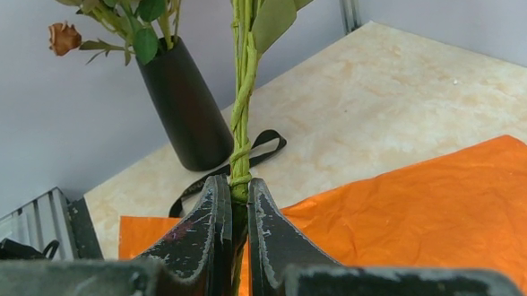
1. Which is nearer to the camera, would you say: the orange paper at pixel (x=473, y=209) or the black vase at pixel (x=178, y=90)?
the orange paper
